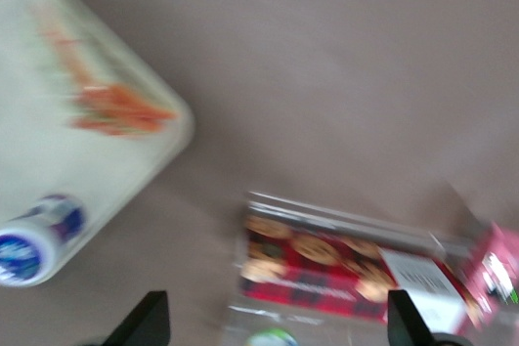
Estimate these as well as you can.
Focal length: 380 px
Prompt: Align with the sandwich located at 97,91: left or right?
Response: Left.

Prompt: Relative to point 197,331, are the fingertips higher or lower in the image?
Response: Higher.

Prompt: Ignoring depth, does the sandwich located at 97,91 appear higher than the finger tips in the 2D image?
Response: Yes.

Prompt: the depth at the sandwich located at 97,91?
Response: 36.2 cm.

